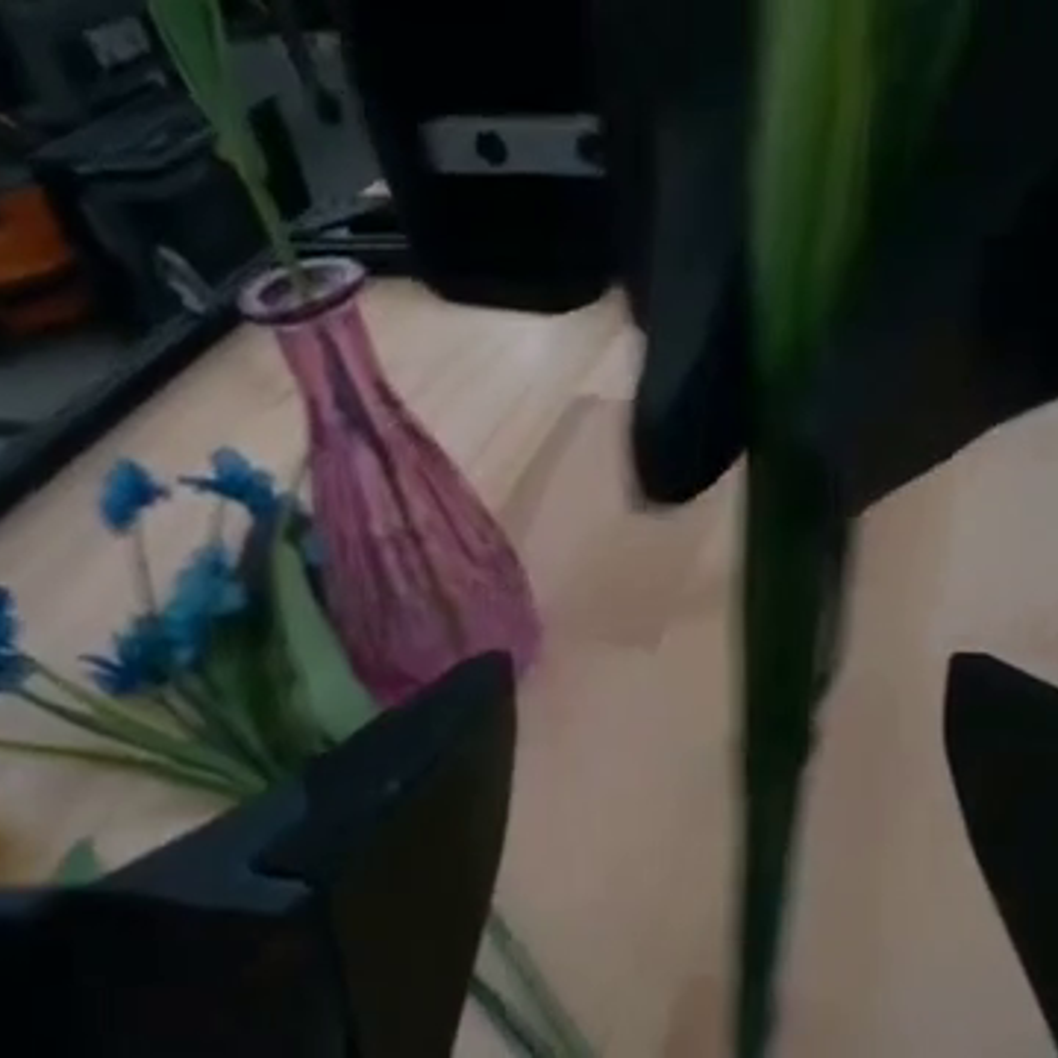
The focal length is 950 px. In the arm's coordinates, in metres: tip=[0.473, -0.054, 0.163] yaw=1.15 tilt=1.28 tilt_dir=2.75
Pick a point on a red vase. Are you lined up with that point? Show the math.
Red vase: pixel (421, 571)
Spot straight below the gripper: (740, 702)
Gap right in the image: about -0.093 m
Gap up in the image: about 0.154 m
Image right, in the arm's axes = (cos(yaw), sin(yaw)) = (cos(1.15), sin(1.15)) = (0.408, 0.913)
Image up, in the arm's axes = (-sin(yaw), cos(yaw)) = (-0.913, 0.408)
Move = gap right * image right + gap up * image up = -0.093 * (0.408, 0.913) + 0.154 * (-0.913, 0.408) = (-0.179, -0.022) m
Target = tip + move = (0.473, -0.054) + (-0.179, -0.022) = (0.294, -0.076) m
Distance to move = sqrt((-0.179)^2 + (-0.022)^2) = 0.180 m
Lined up (within 0.02 m)? 0.180 >= 0.02, so no
